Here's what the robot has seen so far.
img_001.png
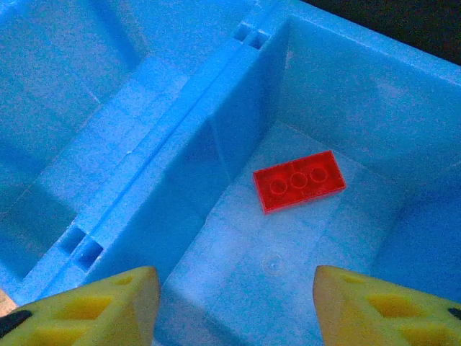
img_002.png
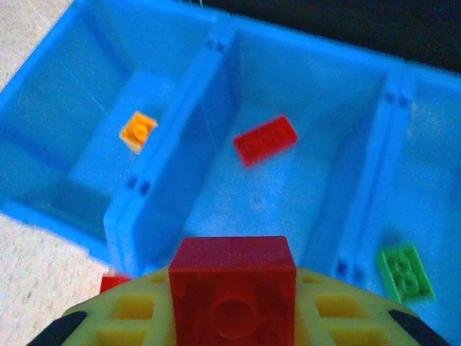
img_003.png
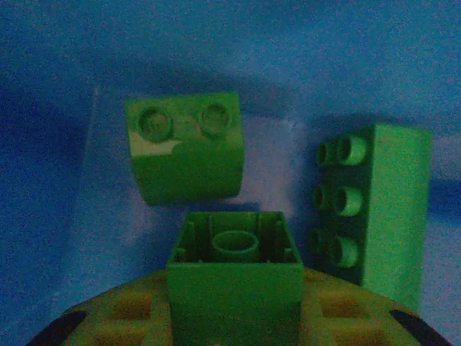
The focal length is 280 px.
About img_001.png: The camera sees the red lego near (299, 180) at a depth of 21.6 centimeters.
